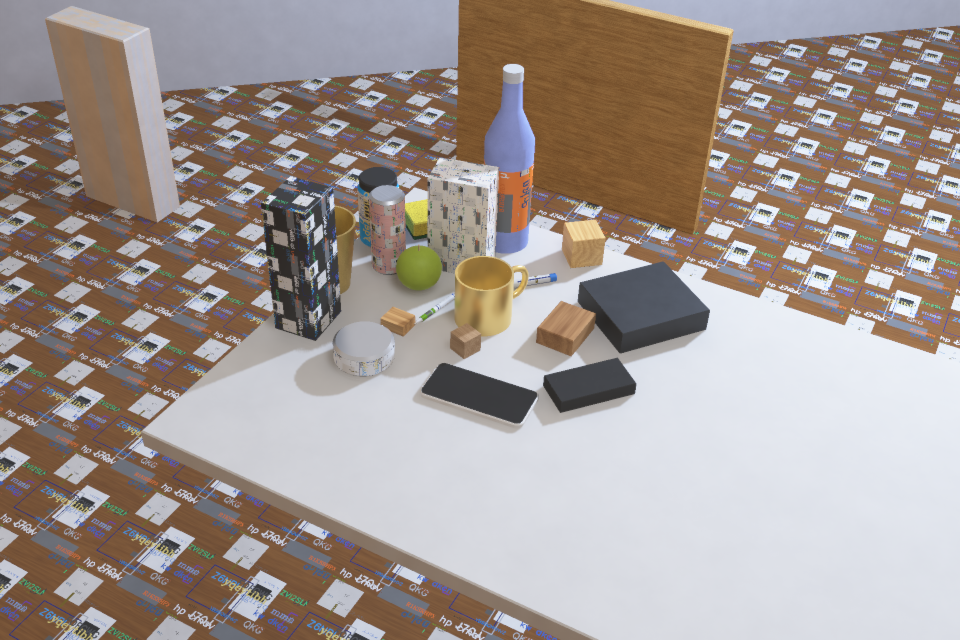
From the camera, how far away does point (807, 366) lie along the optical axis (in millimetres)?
1555

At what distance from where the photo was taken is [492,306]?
1.554m

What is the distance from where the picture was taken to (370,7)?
3.925 metres

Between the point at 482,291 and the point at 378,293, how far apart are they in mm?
199

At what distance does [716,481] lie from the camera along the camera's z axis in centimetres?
137.9

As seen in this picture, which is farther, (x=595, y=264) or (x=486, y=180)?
(x=595, y=264)

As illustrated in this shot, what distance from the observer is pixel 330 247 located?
152.8cm

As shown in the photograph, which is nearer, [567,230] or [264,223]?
[264,223]

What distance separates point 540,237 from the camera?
1785 mm

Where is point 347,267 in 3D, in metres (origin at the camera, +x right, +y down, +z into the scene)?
(-0.196, -0.078, 1.629)

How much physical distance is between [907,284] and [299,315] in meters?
2.191

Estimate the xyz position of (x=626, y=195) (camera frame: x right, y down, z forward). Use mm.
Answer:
(448, -381, 3358)

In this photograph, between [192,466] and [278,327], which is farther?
[278,327]

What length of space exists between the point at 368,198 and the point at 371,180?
0.028 m

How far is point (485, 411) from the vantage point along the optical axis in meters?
1.453

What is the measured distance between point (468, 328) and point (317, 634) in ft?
3.081

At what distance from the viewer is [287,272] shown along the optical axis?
1508 mm
